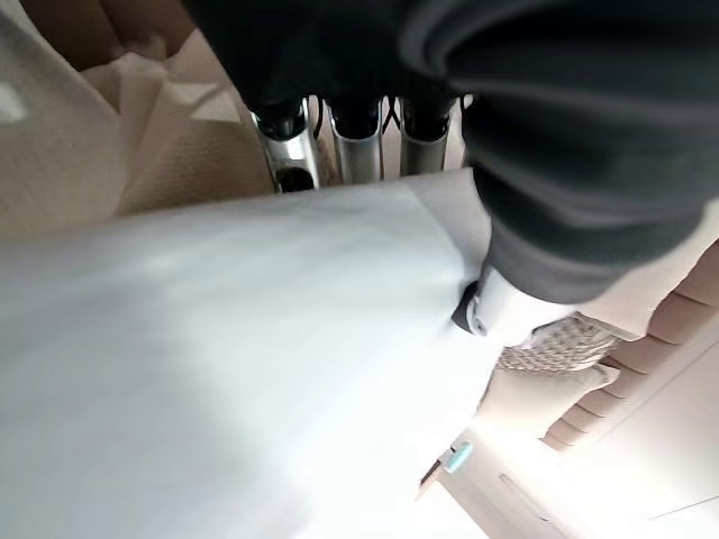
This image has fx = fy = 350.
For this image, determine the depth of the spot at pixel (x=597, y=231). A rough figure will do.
8 centimeters
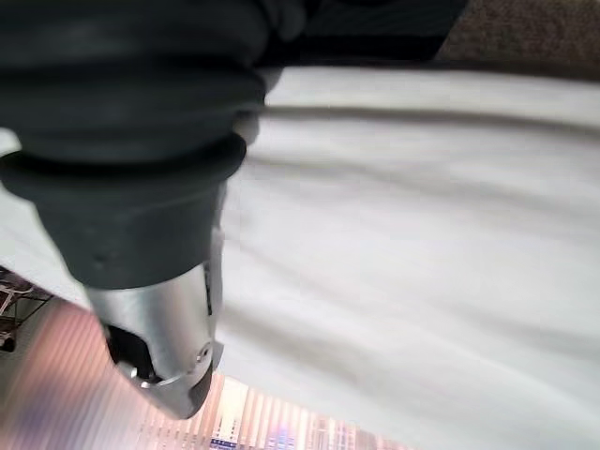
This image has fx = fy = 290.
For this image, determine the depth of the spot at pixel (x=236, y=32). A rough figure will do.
10 centimeters
